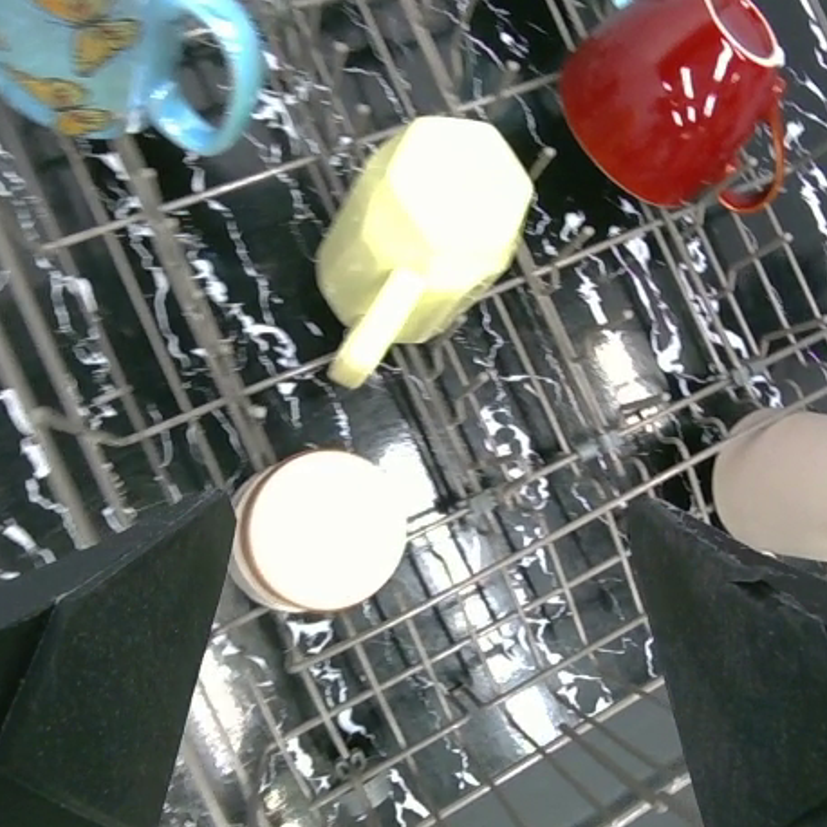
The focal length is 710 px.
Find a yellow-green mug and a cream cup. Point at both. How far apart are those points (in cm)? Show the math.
Yellow-green mug: pixel (423, 235), depth ≈ 28.5 cm
Cream cup: pixel (322, 528), depth ≈ 28.6 cm
Gap across the image ≈ 12.6 cm
Depth gap = 28.6 − 28.5 = 0.1 cm
Straight-line distance = √(gap across the image² + depth gap²) = √(12.6² + 0.1²) = 12.6 cm
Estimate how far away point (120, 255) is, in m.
0.403
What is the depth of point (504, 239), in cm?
29.6
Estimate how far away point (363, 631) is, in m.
0.413
